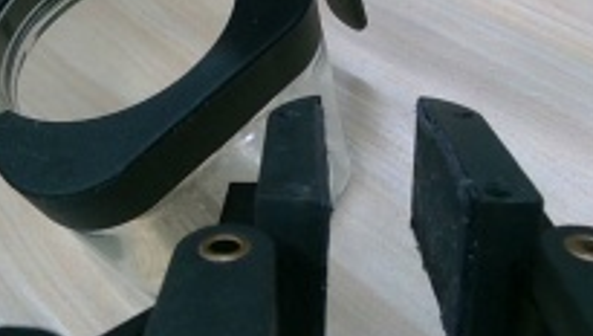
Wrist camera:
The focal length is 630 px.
measured depth of the black square collar at 122,154: 11.5 cm
farther from lens, the spot at pixel 391,279 or the spot at pixel 305,212: the spot at pixel 391,279
the spot at pixel 148,299 distance to camera: 19.1 cm
the spot at pixel 293,221 camera range: 7.6 cm
closest between the spot at pixel 224,291 and the spot at pixel 444,120: the spot at pixel 224,291
estimated depth of the spot at pixel 507,163: 8.2 cm
